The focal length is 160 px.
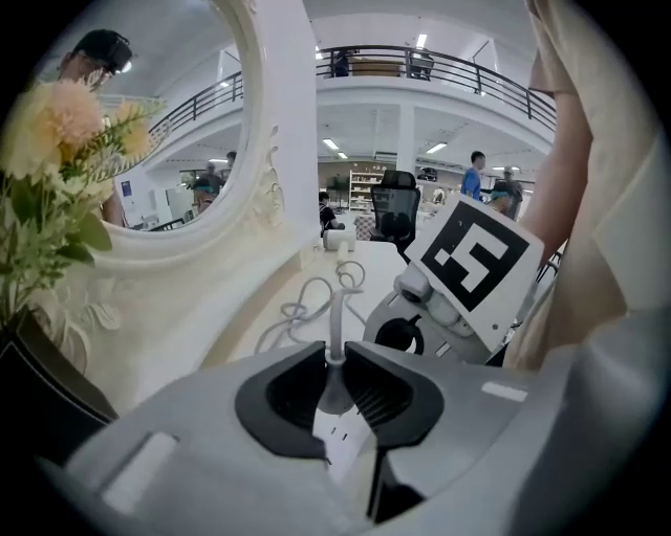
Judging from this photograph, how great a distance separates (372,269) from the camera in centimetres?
45.2

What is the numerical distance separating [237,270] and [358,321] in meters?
0.255

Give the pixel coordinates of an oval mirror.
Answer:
(157,136)

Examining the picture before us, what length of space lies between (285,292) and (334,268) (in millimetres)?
158

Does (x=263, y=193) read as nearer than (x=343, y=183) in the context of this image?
Yes

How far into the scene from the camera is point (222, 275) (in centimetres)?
27.6

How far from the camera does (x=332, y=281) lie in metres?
0.394

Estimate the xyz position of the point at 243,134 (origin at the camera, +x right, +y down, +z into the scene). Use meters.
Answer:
(-0.237, -0.340, 0.307)

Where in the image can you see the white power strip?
(343,445)

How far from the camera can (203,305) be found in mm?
193

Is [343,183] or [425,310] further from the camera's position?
[343,183]

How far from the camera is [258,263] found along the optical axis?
305mm

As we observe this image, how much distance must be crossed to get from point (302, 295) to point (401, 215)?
1.452 metres

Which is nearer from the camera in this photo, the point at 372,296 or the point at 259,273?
the point at 259,273

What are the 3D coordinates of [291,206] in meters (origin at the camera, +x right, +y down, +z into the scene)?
(-0.163, -0.222, 0.571)

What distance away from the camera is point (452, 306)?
0.316 feet

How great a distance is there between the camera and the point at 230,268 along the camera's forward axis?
29.9 cm

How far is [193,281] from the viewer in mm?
218

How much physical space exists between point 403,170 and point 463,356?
9.271 ft
